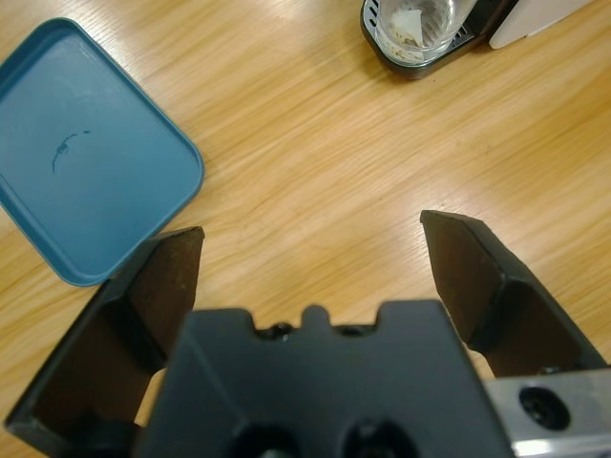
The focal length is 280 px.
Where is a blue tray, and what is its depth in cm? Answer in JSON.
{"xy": [98, 169], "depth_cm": 26.4}
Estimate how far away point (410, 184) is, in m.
0.254
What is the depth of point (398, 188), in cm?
25.5
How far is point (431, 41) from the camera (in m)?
0.213
